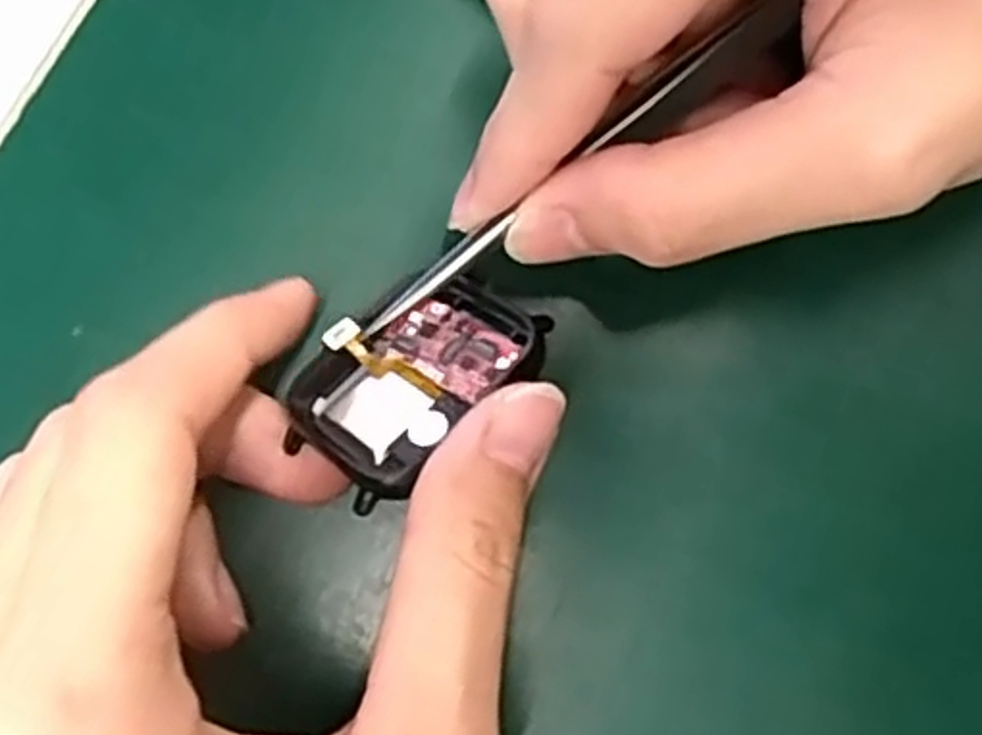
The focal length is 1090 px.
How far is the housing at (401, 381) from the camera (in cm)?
20.4
